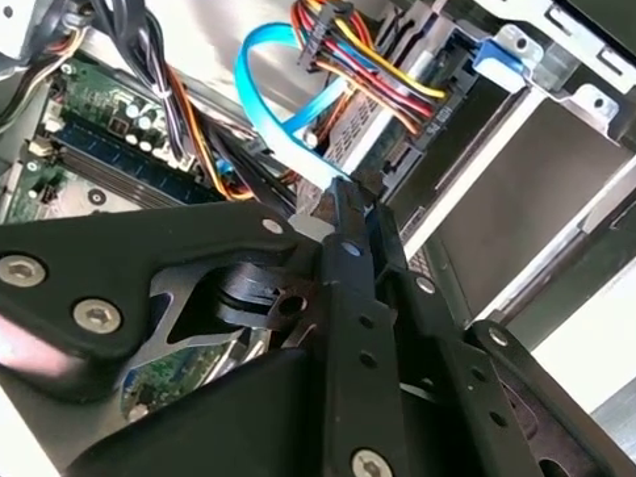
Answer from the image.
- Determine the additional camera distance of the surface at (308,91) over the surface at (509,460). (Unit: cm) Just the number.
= 25.7
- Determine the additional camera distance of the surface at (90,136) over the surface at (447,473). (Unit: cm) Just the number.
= 24.1
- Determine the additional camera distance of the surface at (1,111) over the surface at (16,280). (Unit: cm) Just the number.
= 25.5
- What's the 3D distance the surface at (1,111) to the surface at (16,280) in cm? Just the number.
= 31.2
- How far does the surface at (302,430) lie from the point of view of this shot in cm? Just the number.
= 7.3
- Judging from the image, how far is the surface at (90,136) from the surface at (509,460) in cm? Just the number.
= 31.1
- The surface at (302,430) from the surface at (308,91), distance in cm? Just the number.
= 28.5
